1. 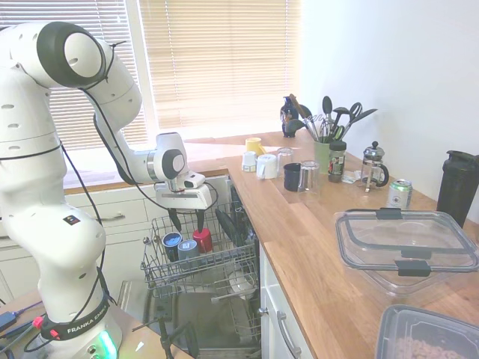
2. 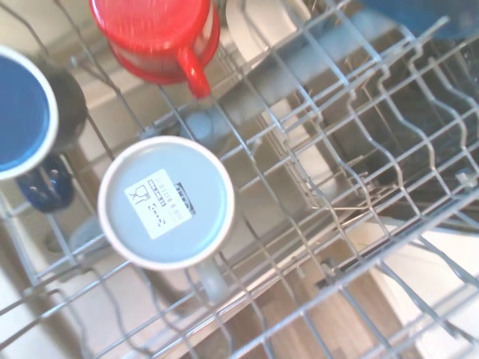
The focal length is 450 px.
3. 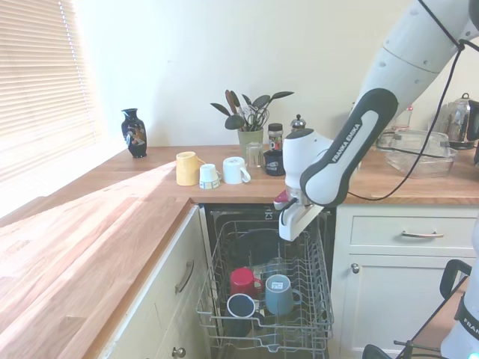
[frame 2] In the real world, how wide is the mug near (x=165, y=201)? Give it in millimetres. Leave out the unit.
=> 76
